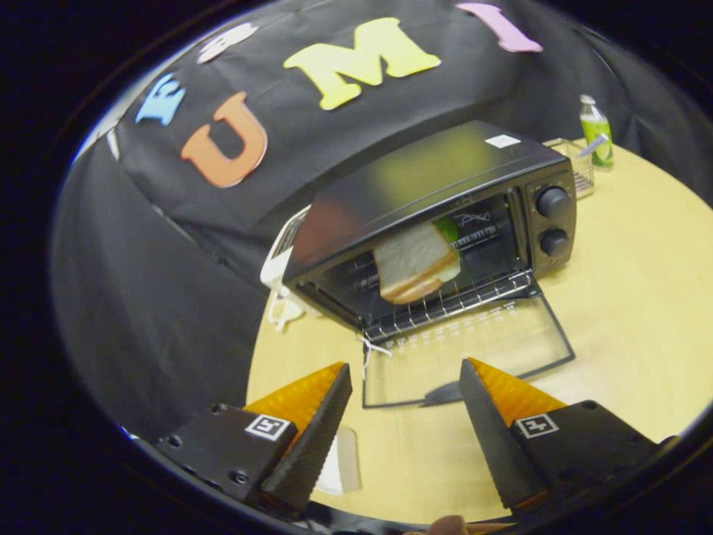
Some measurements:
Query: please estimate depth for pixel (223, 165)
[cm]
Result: 59.3
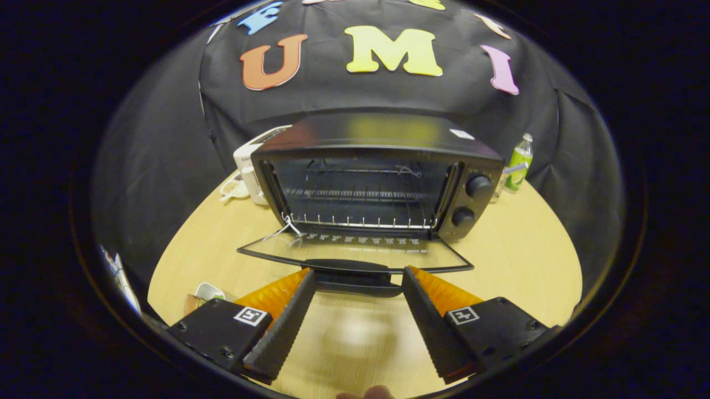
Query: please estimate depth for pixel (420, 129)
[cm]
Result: 24.8
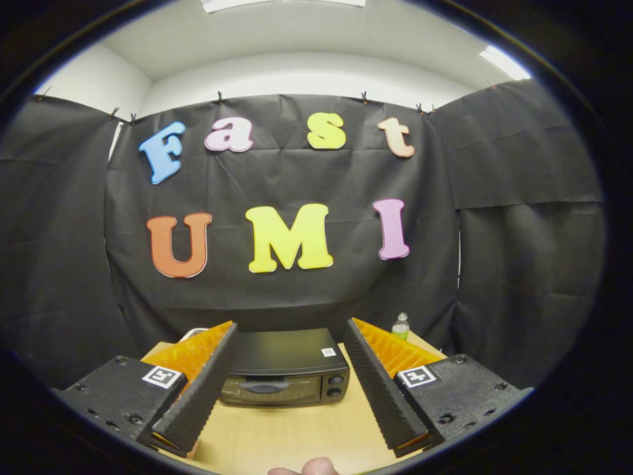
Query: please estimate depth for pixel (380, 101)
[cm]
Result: 94.1
